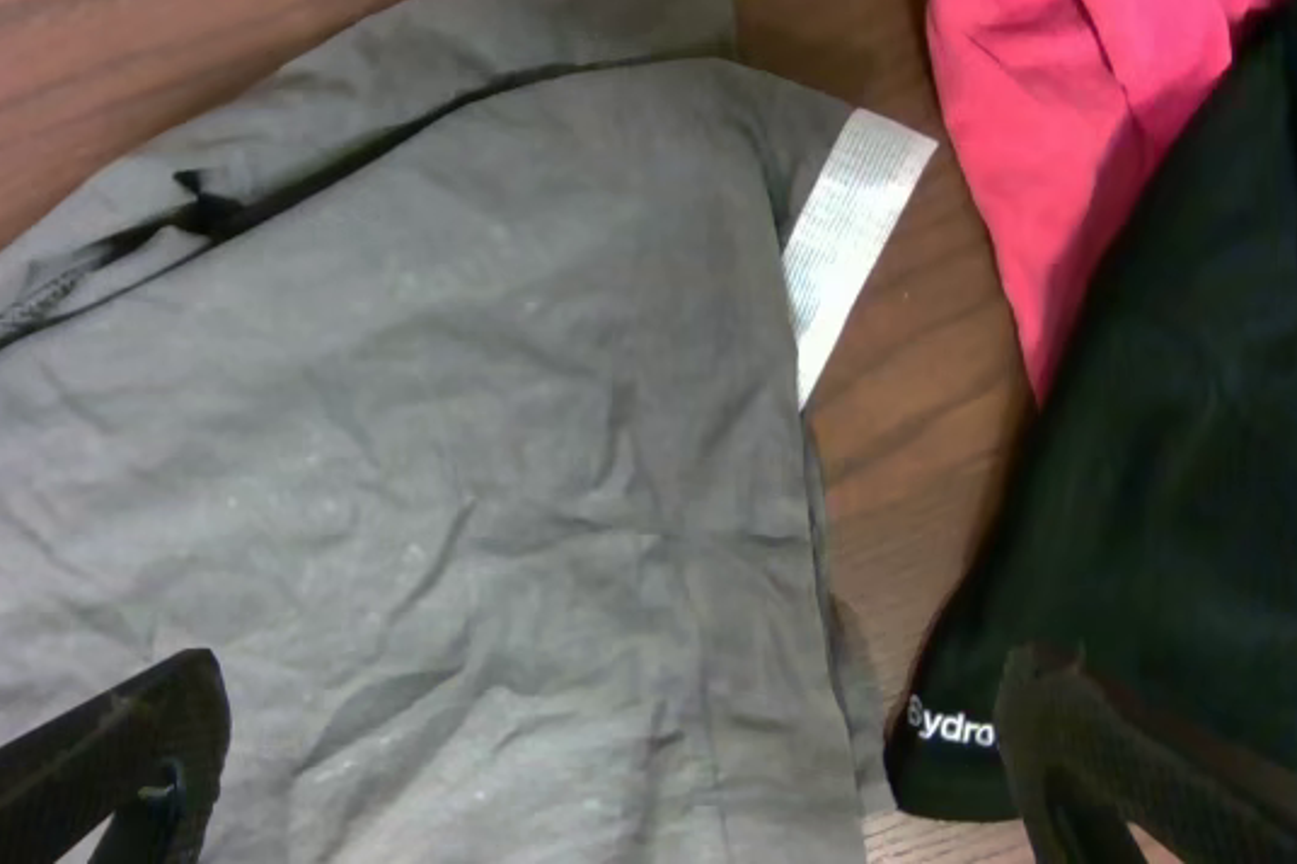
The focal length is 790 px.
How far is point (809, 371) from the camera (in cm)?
24.7
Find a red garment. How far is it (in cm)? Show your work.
Pixel: (1078, 73)
Edge pixels: (933, 62), (1141, 185)
Apparent size = √((1141 - 933)² + (185 - 62)²) = 242 px
Real size ≈ 7.2 cm
Distance = focal length · real size / apparent size = 790 · 7.2 / 242 = 23.5 cm
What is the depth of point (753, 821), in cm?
26.9
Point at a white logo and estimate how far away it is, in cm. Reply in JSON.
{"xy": [942, 727], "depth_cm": 25.6}
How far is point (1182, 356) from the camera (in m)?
0.227
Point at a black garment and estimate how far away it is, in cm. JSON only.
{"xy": [1162, 565], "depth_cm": 24.0}
